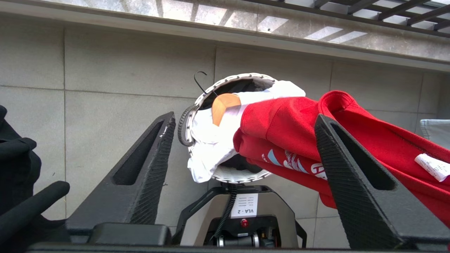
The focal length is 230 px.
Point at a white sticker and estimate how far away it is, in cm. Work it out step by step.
Position in the image: (244, 206)
Endpoints: (243, 193), (243, 218)
Apparent size = 218 - 193 = 25 px
Physical size ~ 9.9 cm
Distance from the camera = focal length * physical size / apparent size = 230 * 9.9 / 25 = 91.1 cm
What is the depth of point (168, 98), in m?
1.049
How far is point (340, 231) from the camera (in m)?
1.375
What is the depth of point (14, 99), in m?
0.920
